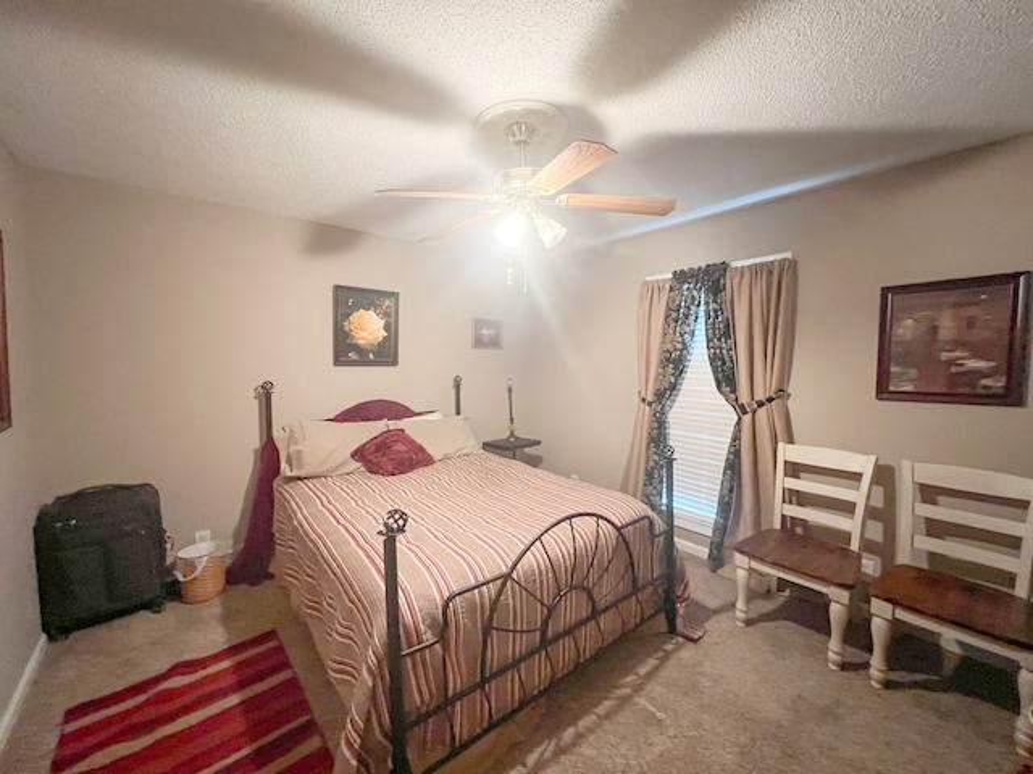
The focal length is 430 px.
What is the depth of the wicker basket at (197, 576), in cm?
254.7
